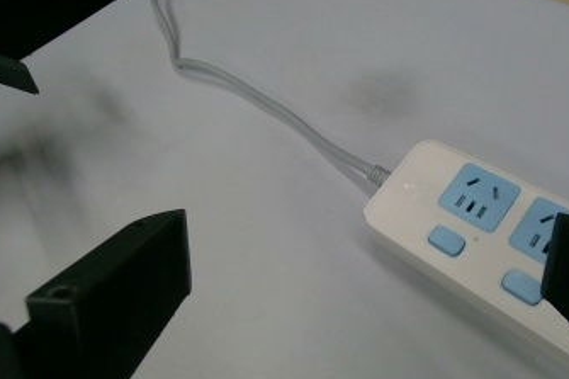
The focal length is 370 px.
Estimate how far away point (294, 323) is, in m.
0.224
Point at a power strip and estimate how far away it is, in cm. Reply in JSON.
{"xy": [478, 220], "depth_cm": 19.8}
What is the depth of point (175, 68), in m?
0.381
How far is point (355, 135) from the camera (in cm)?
28.2
